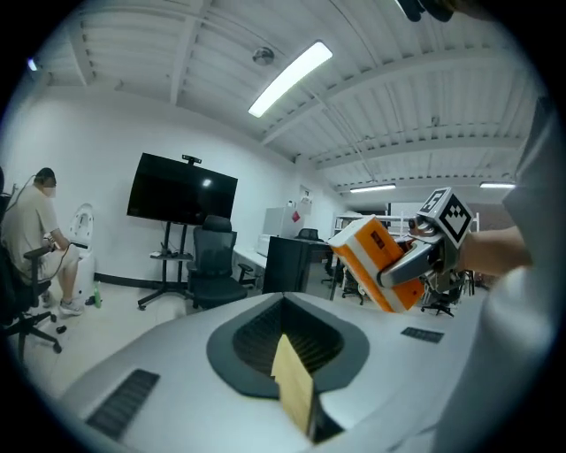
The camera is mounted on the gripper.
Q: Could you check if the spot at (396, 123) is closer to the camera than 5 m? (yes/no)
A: yes
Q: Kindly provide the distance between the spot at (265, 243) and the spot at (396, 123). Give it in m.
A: about 4.36 m
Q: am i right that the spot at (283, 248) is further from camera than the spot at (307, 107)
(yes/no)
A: no
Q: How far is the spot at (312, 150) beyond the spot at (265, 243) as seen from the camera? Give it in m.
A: about 2.13 m
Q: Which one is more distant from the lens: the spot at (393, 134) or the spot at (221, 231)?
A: the spot at (393, 134)
